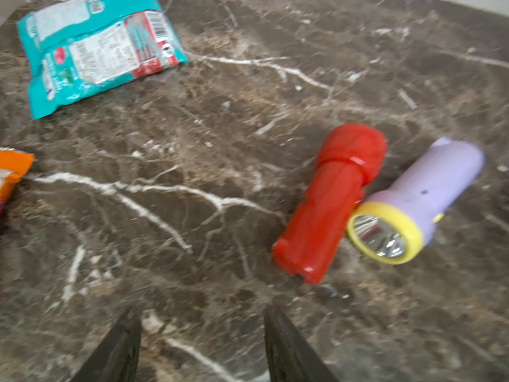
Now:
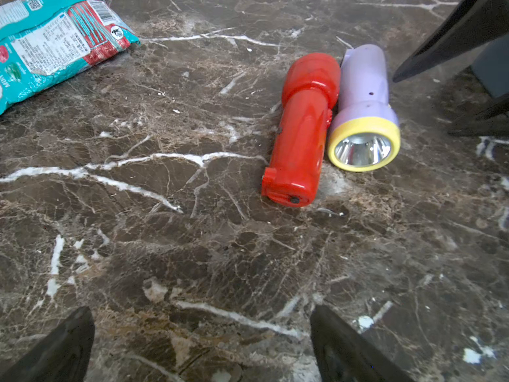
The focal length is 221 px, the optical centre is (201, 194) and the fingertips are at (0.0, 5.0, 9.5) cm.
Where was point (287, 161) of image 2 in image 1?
[301, 237]
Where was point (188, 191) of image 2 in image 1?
[201, 232]
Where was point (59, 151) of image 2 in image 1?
[94, 162]
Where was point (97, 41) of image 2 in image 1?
[147, 56]
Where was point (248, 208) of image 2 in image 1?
[254, 266]
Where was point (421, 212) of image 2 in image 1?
[433, 318]
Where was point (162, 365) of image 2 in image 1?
out of view
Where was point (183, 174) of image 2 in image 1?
[200, 214]
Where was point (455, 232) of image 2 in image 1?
[463, 350]
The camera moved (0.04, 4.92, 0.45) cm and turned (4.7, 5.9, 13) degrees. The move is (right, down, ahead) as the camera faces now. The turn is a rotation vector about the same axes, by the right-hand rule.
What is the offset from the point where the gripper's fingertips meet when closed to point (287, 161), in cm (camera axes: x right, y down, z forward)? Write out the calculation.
Same point in image 1: (301, 237)
Lens distortion: small
With the camera's turn undone = (301, 237) rotated by (-4.7, -5.9, -13) degrees = (285, 233)
Parallax in y = 233 - 161 = 72 px
Pixels from centre = 233 - 194 = 39 px
Depth = (focal length * move down - pixels from centre * move ahead) / parallax = (221 * 4.92 - 39 * 0.45) / 72 = (1087.32 - 17.55) / 72 = 1069.77 / 72 = 14.9 cm
Right of the camera = (x - centre x) * depth / focal length = (287 - 201) * 14.9 / 221 = 5.8 cm
Down from the camera = (y - centre y) * depth / focal length = (161 - 194) * 14.9 / 221 = -2.2 cm
From the fingertips = (right, down, depth) - fingertips = (5.8, -2.2, 14.9) - (0.0, 5.0, 9.5) = (5.8, -7.2, 5.4) cm
Between the fingers? no
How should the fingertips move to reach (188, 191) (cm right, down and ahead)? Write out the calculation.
Same point in image 1: (201, 232)
Lens distortion: small
With the camera's turn undone = (201, 232) rotated by (-4.7, -5.9, -13) degrees = (189, 253)
Parallax in y = 253 - 191 = 62 px
Pixels from centre = 253 - 194 = 59 px
Depth = (focal length * move down - pixels from centre * move ahead) / parallax = (221 * 4.92 - 59 * 0.45) / 62 = (1087.32 - 26.55) / 62 = 1060.77 / 62 = 17.1 cm
Right of the camera = (x - centre x) * depth / focal length = (188 - 201) * 17.1 / 221 = -1.0 cm
Down from the camera = (y - centre y) * depth / focal length = (191 - 194) * 17.1 / 221 = -0.2 cm
From the fingertips = (right, down, depth) - fingertips = (-1.0, -0.2, 17.1) - (0.0, 5.0, 9.5) = (-1.0, -5.2, 7.6) cm
Between the fingers? no
